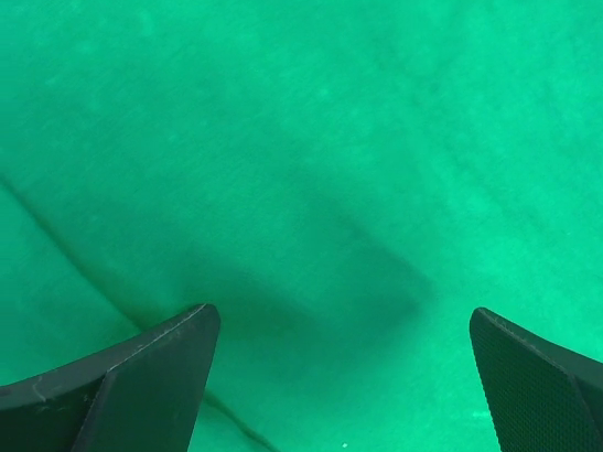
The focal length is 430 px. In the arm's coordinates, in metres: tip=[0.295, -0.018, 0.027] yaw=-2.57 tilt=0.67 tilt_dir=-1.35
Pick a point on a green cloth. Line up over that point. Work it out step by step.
Green cloth: pixel (351, 172)
Going straight down, the gripper lands at: (332, 306)
Offset right in the picture ≈ 0.006 m
Offset up in the picture ≈ 0.048 m
Picture right, in the arm's axes = (cos(yaw), sin(yaw)) = (cos(-2.57), sin(-2.57)) = (-0.841, -0.541)
Picture up, in the arm's axes = (-sin(yaw), cos(yaw)) = (0.541, -0.841)
Move = offset right · picture right + offset up · picture up = 0.006 · (-0.841, -0.541) + 0.048 · (0.541, -0.841) = (0.021, -0.044) m
New position = tip + move = (0.295, -0.018) + (0.021, -0.044) = (0.316, -0.062) m
Length of the move = √(0.021² + (-0.044)²) = 0.049 m
Lined up already (within 0.02 m)? 0.049 ≥ 0.02, so no
